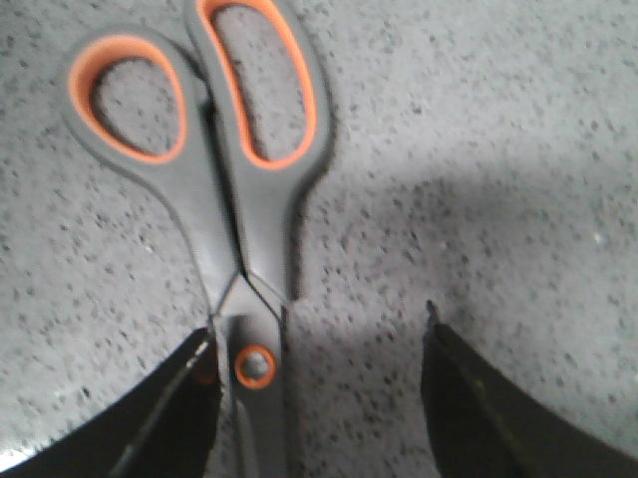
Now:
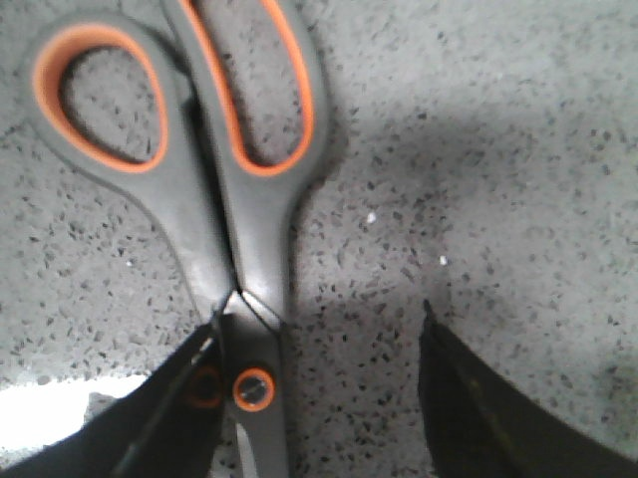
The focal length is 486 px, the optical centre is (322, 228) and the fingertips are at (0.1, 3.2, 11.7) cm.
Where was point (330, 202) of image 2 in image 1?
[333, 191]
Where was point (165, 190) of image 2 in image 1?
[181, 180]
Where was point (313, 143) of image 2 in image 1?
[316, 137]
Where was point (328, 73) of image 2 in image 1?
[329, 74]
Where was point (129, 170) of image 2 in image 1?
[149, 161]
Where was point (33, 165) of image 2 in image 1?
[65, 162]
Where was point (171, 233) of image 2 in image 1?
[185, 219]
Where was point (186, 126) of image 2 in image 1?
[202, 124]
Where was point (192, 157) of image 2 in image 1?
[206, 152]
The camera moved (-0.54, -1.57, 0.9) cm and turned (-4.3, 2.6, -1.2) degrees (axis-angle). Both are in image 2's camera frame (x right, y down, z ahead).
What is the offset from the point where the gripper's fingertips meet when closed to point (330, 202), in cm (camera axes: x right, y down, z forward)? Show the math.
In image 1: (333, 191)
Lens distortion: small
With the camera's turn undone = (333, 191) rotated by (4.3, -2.6, 1.2) degrees = (312, 154)
Shift in y = 154 − 202 = -48 px
Pixels from centre = 154 − 228 = -74 px
Depth = (focal length × move down − pixels from centre × move ahead) ÷ shift = (486 × (-1.57) − (-74) × 0.9) ÷ (-48) = (-763.02 − (-66.6)) ÷ (-48) = -696.42 ÷ (-48) = 14.5 cm
Right of the camera = (x − centre x) × depth ÷ focal length = (330 − 322) × 14.5 ÷ 486 = 0.2 cm
Down from the camera = (y − centre y) × depth ÷ focal length = (202 − 228) × 14.5 ÷ 486 = -0.8 cm
From the fingertips = (right, down, depth) − fingertips = (0.2, -0.8, 14.5) − (0.1, 3.2, 11.7) = (0.1, -4.0, 2.8) cm
Between the fingers? no
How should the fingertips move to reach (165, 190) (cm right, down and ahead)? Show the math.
In image 1: (181, 180)
Lens distortion: small
With the camera's turn undone = (181, 180) rotated by (4.3, -2.6, 1.2) degrees = (157, 139)
Shift in y = 139 − 190 = -51 px
Pixels from centre = 139 − 228 = -89 px
Depth = (focal length × move down − pixels from centre × move ahead) ÷ shift = (486 × (-1.57) − (-89) × 0.9) ÷ (-51) = (-763.02 − (-80.1)) ÷ (-51) = -682.92 ÷ (-51) = 13.4 cm
Right of the camera = (x − centre x) × depth ÷ focal length = (165 − 322) × 13.4 ÷ 486 = -4.3 cm
Down from the camera = (y − centre y) × depth ÷ focal length = (190 − 228) × 13.4 ÷ 486 = -1.0 cm
From the fingertips = (right, down, depth) − fingertips = (-4.3, -1.0, 13.4) − (0.1, 3.2, 11.7) = (-4.4, -4.2, 1.7) cm
Between the fingers? no
